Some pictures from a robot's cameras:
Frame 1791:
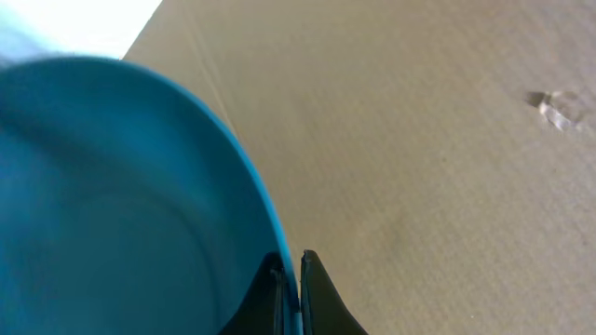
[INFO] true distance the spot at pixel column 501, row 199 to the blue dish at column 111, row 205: 8 inches
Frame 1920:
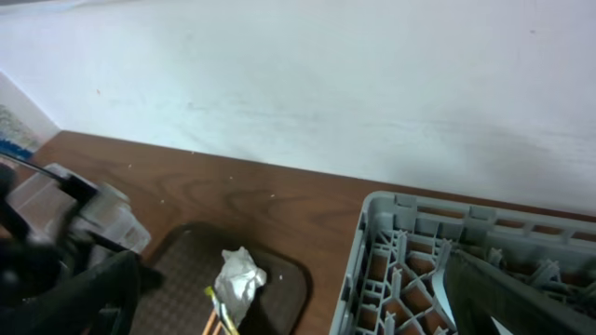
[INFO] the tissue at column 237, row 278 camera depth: 18 inches
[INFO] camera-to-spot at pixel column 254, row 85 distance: 20 inches
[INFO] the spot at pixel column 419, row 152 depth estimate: 19 inches
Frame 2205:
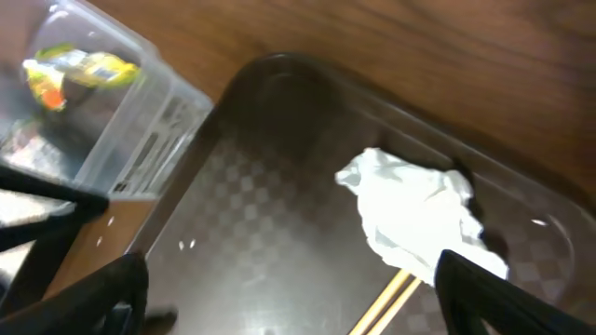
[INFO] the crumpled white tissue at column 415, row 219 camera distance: 8 inches
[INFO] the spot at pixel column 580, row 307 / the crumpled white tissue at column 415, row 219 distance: 4 inches
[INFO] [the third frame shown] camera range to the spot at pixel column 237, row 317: 10 inches
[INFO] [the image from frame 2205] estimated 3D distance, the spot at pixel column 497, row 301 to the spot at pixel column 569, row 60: 9 inches
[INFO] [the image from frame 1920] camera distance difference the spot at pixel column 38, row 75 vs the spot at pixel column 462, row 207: 15 inches
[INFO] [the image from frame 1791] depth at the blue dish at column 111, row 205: 6 inches
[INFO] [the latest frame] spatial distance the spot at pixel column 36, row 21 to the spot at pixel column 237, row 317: 18 inches
